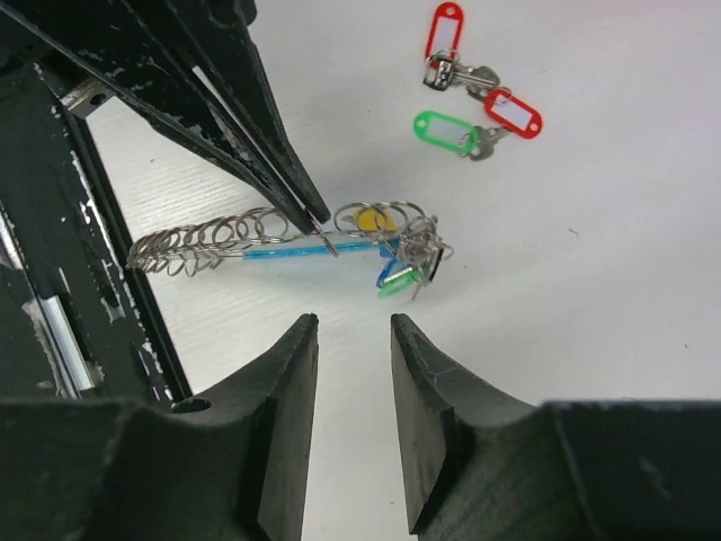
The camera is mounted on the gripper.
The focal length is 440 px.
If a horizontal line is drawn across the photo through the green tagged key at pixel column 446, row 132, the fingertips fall below it.
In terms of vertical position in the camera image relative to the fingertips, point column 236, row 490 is further down.
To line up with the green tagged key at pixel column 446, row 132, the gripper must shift right.
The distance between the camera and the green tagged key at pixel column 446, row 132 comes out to 32.2 cm.
